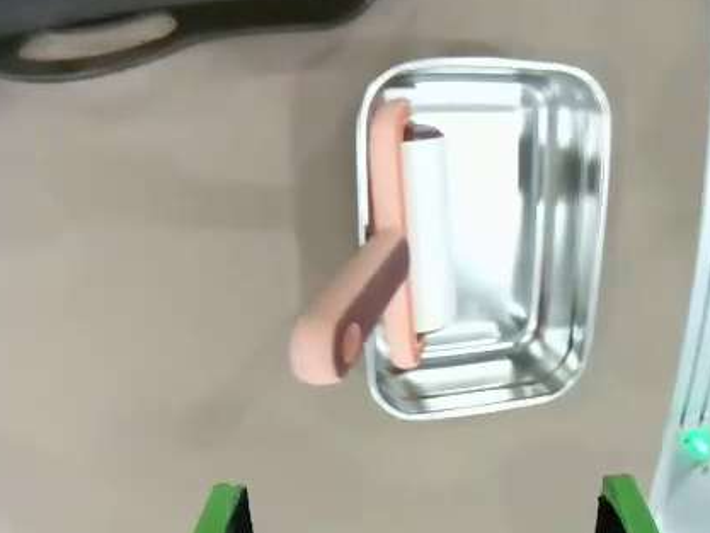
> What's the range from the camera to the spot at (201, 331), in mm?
350 mm
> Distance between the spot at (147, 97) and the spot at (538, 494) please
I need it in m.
0.379 m
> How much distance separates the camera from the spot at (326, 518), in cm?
40.4 cm
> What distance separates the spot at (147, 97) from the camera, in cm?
30.7 cm
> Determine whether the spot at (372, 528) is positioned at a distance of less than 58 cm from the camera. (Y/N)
Y
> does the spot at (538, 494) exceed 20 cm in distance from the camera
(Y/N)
Y
